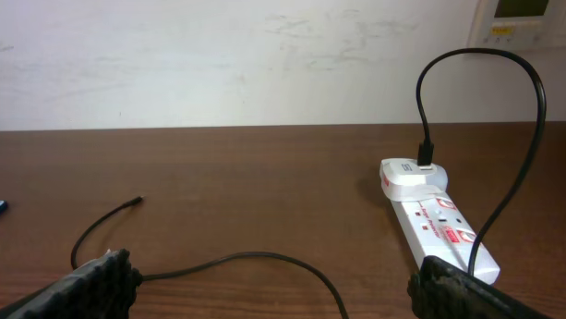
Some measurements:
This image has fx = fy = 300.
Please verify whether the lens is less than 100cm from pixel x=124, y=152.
Yep.
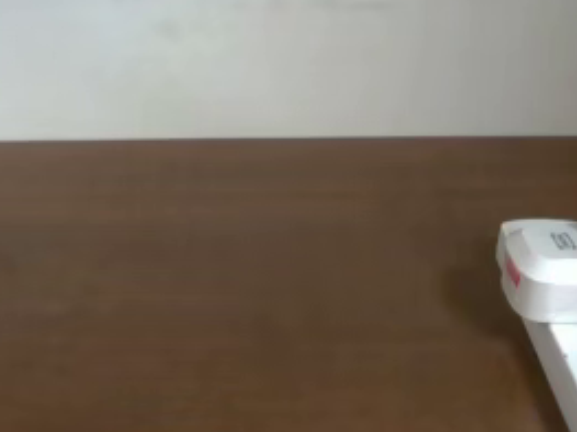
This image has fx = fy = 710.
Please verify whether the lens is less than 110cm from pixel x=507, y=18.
Yep.
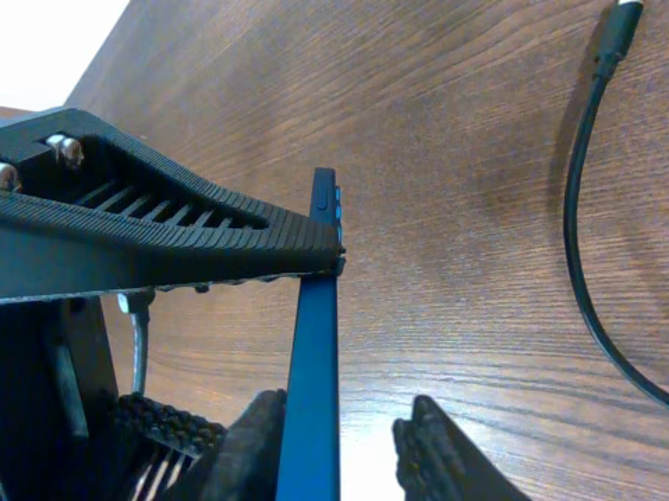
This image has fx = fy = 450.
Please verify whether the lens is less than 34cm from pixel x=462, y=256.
Yep.
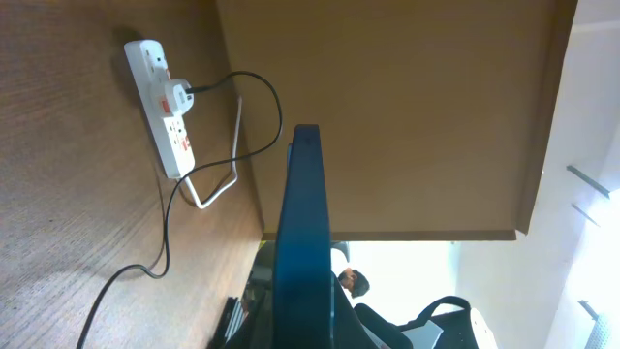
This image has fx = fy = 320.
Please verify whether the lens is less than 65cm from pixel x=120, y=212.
Yep.
